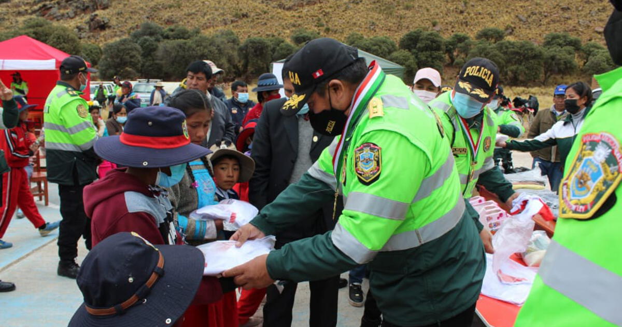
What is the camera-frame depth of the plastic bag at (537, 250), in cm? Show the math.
Edges: (544, 231), (527, 265)
Actual size across the line of sight ≈ 26.7 cm
Size in pixels = √((544 − 527)² + (265 − 231)²) = 38 px
Focal length ≈ 450 px
Depth = focal length × actual size ÷ size in pixels = 450 × 26.7 ÷ 38 = 316.2 cm
